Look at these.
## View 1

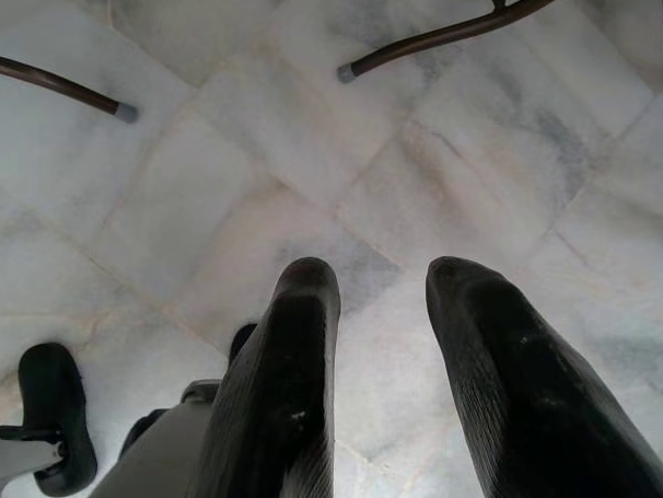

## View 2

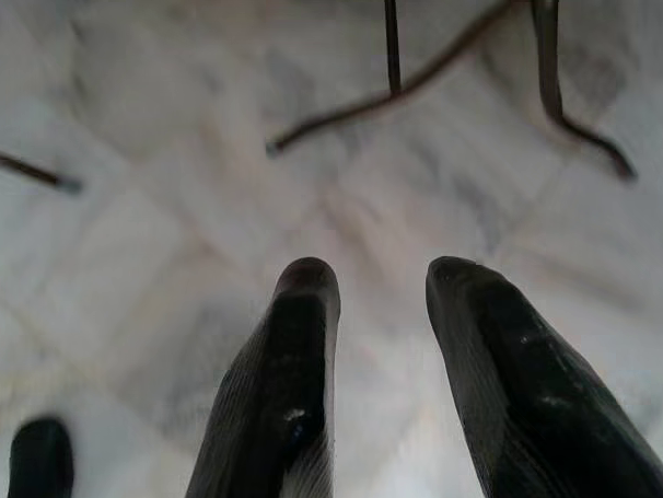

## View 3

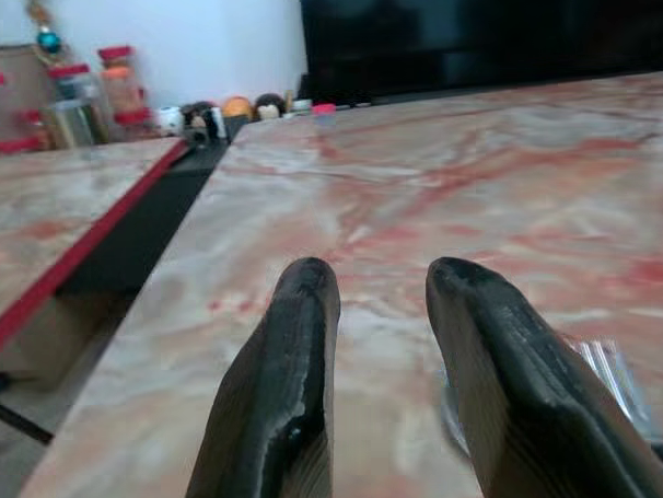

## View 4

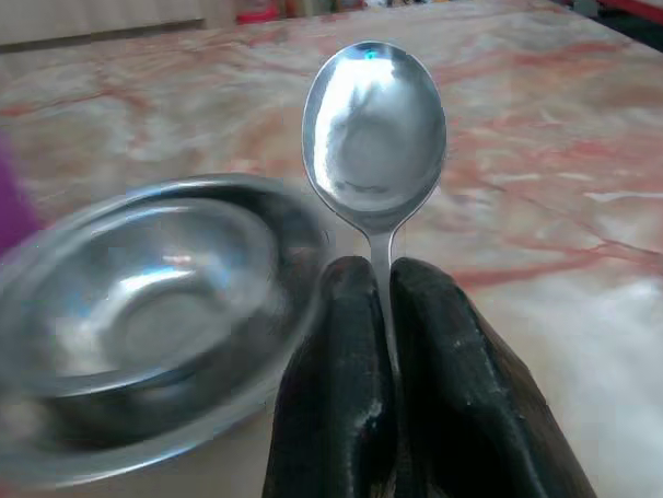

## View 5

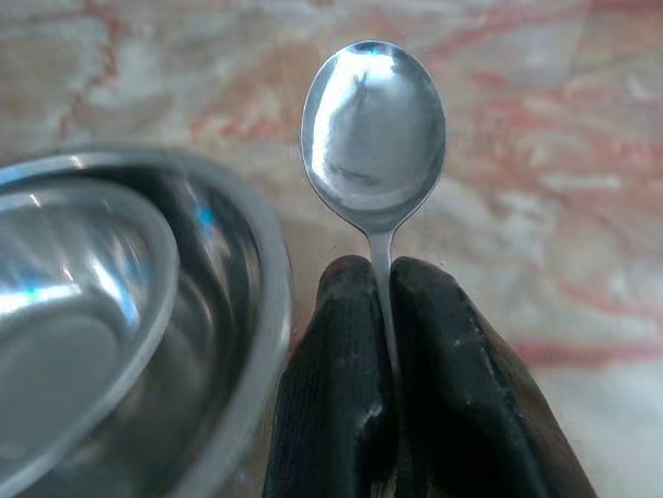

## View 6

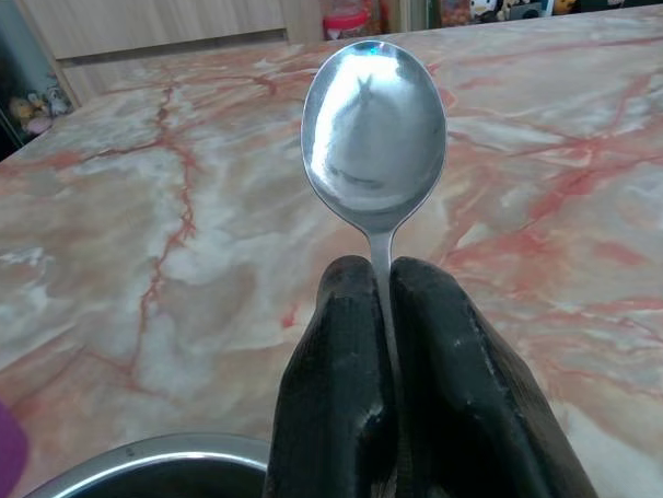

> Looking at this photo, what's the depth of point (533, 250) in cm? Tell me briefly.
The distance from the camera to point (533, 250) is 26.8 cm.
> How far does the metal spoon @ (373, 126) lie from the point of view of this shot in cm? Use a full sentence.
The estimated depth of the metal spoon @ (373, 126) from the camera is 12.1 cm.
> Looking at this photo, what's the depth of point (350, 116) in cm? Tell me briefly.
The z-distance from the camera to point (350, 116) is 12.2 cm.
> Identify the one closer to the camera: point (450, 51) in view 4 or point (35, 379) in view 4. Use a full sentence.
When point (450, 51) in view 4 and point (35, 379) in view 4 are compared by distance to the camera, the closer is point (35, 379) in view 4.
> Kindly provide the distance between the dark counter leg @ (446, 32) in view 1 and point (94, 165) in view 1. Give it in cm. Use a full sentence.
The distance from the dark counter leg @ (446, 32) in view 1 to point (94, 165) in view 1 is 54.6 cm.
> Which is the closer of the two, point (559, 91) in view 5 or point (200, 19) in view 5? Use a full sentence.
Depth-wise, of point (559, 91) in view 5 and point (200, 19) in view 5, the nearer is point (559, 91) in view 5.
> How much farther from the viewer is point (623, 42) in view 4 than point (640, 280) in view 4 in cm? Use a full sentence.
The additional distance from the camera to point (623, 42) in view 4, beyond point (640, 280) in view 4, is 28.8 cm.
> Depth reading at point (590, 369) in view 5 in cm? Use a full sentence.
Point (590, 369) in view 5 lies at roughly 14.7 cm from the camera.
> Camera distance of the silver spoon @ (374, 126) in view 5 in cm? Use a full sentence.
The distance from the camera to the silver spoon @ (374, 126) in view 5 is 12.2 cm.
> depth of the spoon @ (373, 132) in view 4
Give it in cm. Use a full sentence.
From the lens, the spoon @ (373, 132) in view 4 is about 12.4 cm away.
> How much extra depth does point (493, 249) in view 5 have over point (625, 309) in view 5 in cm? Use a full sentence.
From the viewpoint, point (493, 249) in view 5 is farther than point (625, 309) in view 5 by approximately 2.6 cm.
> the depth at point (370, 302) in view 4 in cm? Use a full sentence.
Along the camera's viewing axis, point (370, 302) in view 4 is 7.5 cm out.
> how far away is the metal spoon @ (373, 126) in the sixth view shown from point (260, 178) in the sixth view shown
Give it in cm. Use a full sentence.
Point (260, 178) in the sixth view shown and the metal spoon @ (373, 126) in the sixth view shown sit about 27.8 cm from each other.
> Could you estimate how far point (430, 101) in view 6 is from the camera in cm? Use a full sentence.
Seen from the camera, point (430, 101) in view 6 lies at a depth of 12.2 cm.
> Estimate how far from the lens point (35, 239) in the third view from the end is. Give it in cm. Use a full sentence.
Looking through the camera, point (35, 239) in the third view from the end is about 23.1 cm away.
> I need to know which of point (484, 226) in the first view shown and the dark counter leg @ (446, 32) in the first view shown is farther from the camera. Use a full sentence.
Comparing how far point (484, 226) in the first view shown and the dark counter leg @ (446, 32) in the first view shown are from the camera, the farther is point (484, 226) in the first view shown.
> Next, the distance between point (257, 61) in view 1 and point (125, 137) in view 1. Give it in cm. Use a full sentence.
Measured point to point, point (257, 61) in view 1 and point (125, 137) in view 1 are 23.8 cm apart.
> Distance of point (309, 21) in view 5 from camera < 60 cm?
yes
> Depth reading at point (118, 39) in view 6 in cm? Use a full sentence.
From the lens, point (118, 39) in view 6 is about 90.3 cm away.
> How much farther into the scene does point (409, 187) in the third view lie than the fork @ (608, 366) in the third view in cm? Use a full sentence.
The additional distance from the camera to point (409, 187) in the third view, beyond the fork @ (608, 366) in the third view, is 23.5 cm.
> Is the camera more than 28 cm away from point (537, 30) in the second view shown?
yes
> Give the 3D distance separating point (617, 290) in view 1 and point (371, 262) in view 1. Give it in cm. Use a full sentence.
Going straight from point (617, 290) in view 1 to point (371, 262) in view 1 covers 40.0 cm.
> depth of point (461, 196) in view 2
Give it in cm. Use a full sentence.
Point (461, 196) in view 2 has a depth from the camera of 78.3 cm.
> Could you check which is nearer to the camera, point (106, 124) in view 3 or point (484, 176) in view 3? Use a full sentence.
Point (106, 124) in view 3 and point (484, 176) in view 3 differ in depth, and the closer of them is point (484, 176) in view 3.
